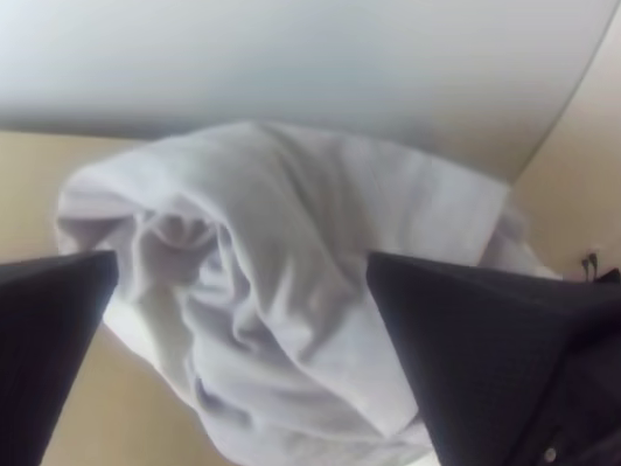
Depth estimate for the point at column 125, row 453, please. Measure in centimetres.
26 centimetres.
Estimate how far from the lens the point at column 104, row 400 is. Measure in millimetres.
282 millimetres.
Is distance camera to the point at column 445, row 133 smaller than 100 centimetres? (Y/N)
Y.
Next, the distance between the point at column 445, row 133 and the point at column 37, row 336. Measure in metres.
0.60 metres.
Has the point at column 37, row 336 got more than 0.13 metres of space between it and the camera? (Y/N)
N.
